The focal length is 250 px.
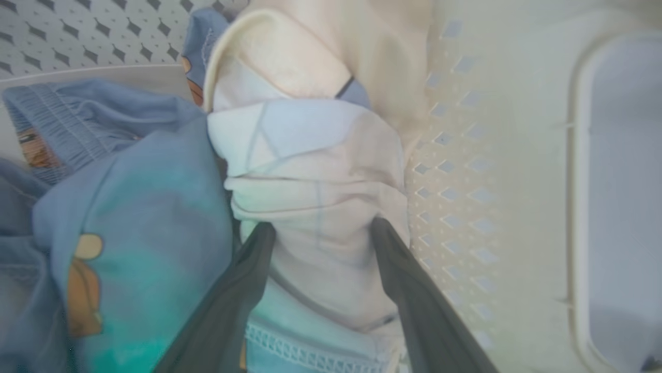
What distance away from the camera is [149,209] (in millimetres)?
93

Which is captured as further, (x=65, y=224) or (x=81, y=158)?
(x=81, y=158)

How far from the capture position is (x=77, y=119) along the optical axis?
11.9 centimetres

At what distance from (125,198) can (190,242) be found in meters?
0.028

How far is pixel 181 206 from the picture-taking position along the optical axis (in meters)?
0.098

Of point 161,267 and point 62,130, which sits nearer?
point 161,267

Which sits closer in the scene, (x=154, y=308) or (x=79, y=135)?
(x=154, y=308)

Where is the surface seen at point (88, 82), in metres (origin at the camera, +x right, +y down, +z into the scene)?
(-0.125, -0.061, 0.123)

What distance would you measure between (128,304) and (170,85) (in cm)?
12.1

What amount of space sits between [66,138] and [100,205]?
0.208 feet

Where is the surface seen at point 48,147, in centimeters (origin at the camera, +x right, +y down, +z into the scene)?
(-13.7, -2.6, 11.5)

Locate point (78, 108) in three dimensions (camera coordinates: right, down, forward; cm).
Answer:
(-12.7, -4.7, 12.1)

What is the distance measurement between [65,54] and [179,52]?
49 millimetres

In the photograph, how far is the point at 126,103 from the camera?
128 millimetres

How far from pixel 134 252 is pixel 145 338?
0.099ft

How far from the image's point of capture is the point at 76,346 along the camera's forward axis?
7.9 centimetres

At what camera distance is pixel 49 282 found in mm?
81

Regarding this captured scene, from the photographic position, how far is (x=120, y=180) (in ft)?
0.297

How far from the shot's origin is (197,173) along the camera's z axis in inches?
3.93

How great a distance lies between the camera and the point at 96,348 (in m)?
0.081

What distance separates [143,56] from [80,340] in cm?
12.5
